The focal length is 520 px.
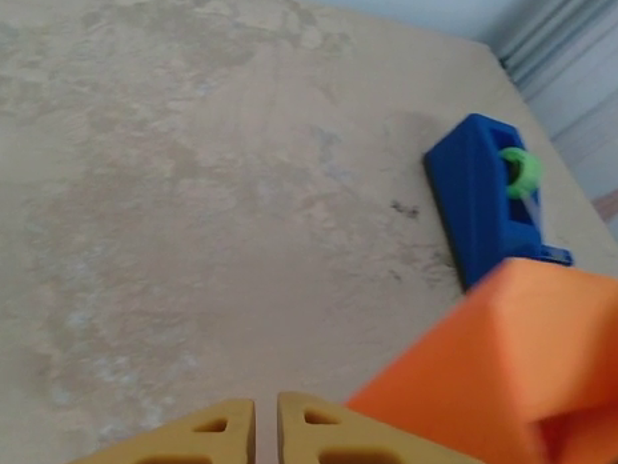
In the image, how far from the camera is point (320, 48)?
1.708 feet

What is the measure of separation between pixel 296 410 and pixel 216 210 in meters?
0.27

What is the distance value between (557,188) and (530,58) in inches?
10.39

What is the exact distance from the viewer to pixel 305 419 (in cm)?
8.1

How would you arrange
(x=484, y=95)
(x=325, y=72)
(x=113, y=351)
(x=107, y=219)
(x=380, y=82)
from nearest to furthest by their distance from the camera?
(x=113, y=351) < (x=107, y=219) < (x=325, y=72) < (x=380, y=82) < (x=484, y=95)

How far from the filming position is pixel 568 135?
0.75 metres

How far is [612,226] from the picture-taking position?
714 mm

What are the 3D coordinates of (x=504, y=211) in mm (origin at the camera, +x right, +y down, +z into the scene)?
(153, -16, 426)

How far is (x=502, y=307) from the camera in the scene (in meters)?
0.10

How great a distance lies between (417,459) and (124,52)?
15.02 inches

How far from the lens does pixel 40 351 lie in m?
0.24

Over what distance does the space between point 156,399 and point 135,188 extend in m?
0.13

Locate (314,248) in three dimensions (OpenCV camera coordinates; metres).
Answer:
(0.003, 0.012, 0.376)

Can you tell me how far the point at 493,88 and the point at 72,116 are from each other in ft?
1.77

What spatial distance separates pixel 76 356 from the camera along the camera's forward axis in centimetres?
25.1

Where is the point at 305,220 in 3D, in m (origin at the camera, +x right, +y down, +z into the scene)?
(-0.003, -0.008, 0.386)

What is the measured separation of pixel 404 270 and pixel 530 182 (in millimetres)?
131

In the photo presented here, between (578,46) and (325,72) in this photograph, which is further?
(578,46)

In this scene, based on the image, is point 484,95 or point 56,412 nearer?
point 56,412

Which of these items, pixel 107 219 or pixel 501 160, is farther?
pixel 501 160

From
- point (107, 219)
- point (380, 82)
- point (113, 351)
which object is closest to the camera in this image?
point (113, 351)

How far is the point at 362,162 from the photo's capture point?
459mm

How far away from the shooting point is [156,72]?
1.262 feet
